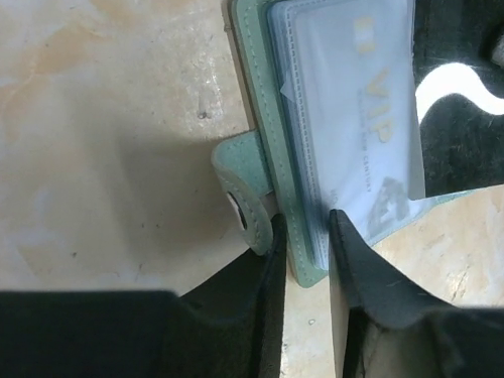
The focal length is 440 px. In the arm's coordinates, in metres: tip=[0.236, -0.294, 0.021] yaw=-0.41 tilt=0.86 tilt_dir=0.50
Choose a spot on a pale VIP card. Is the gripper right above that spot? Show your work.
Pale VIP card: at (349, 115)
Where the gripper would land: (309, 220)
Gap right in the image ≈ 0.013 m
Gap up in the image ≈ 0.036 m
Image right, in the arm's axes = (cos(yaw), sin(yaw)) = (cos(-0.41), sin(-0.41)) = (0.917, -0.399)
Image up, in the arm's axes = (-sin(yaw), cos(yaw)) = (0.399, 0.917)
Move = gap right * image right + gap up * image up = 0.013 * (0.917, -0.399) + 0.036 * (0.399, 0.917) = (0.026, 0.028) m
Target = tip + move = (0.236, -0.294) + (0.026, 0.028) = (0.262, -0.266) m
Length of the move = sqrt(0.026^2 + 0.028^2) = 0.038 m
Lined up (within 0.02 m)? 0.038 >= 0.02, so no
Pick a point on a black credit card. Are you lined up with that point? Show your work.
Black credit card: at (465, 89)
Where the gripper would land: (309, 220)
Gap right in the image ≈ 0.069 m
Gap up in the image ≈ 0.043 m
Image right, in the arm's axes = (cos(yaw), sin(yaw)) = (cos(-0.41), sin(-0.41)) = (0.917, -0.399)
Image up, in the arm's axes = (-sin(yaw), cos(yaw)) = (0.399, 0.917)
Move = gap right * image right + gap up * image up = 0.069 * (0.917, -0.399) + 0.043 * (0.399, 0.917) = (0.080, 0.012) m
Target = tip + move = (0.236, -0.294) + (0.080, 0.012) = (0.316, -0.282) m
Length of the move = sqrt(0.080^2 + 0.012^2) = 0.081 m
Lined up (within 0.02 m)? 0.081 >= 0.02, so no
